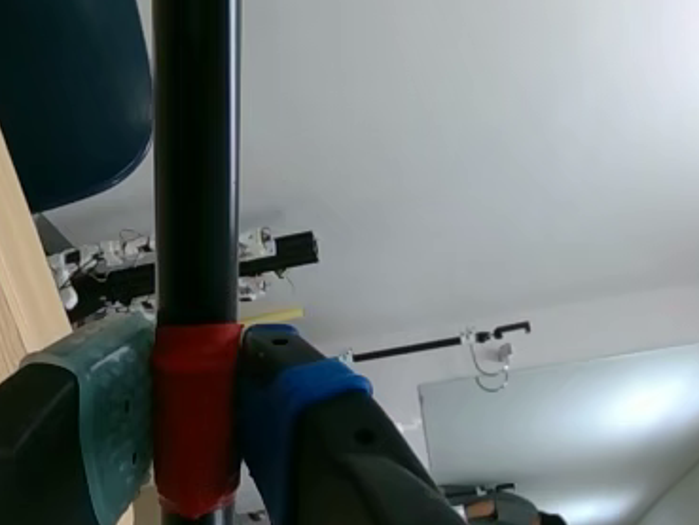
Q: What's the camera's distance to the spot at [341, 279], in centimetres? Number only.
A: 229
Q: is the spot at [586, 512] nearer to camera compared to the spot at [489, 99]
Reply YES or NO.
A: NO
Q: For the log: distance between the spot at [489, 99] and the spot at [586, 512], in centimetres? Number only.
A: 157
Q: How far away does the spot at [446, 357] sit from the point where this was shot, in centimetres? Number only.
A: 267
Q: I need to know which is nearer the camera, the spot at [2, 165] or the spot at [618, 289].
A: spot at [2, 165]
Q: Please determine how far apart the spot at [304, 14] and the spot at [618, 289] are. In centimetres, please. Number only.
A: 154
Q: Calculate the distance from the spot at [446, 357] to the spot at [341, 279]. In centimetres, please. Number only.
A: 60
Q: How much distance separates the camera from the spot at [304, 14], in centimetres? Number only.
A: 150
